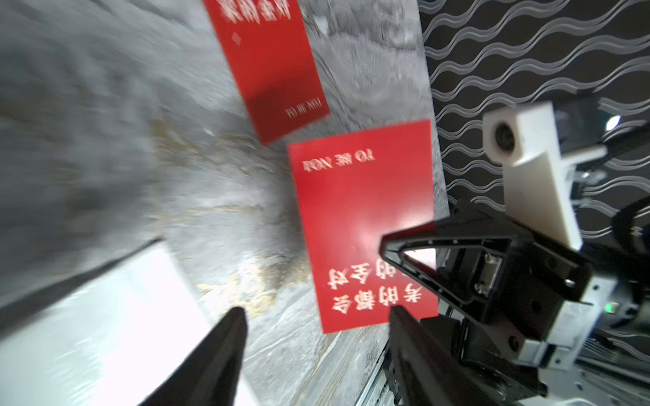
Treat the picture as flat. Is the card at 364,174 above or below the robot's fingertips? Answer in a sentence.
In the picture, the card at 364,174 is above the robot's fingertips.
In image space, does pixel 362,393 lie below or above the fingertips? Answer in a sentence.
In the picture, pixel 362,393 is below the fingertips.
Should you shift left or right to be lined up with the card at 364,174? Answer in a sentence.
Compared with the jaws, the card at 364,174 is off to the right.
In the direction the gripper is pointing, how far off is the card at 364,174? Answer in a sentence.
For the fingertips to be even with the card at 364,174, the arm must advance 8.3 centimetres.
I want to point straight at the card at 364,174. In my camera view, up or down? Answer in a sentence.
Going by the hand-eye camera, the hand must shift toward the card at 364,174 up.
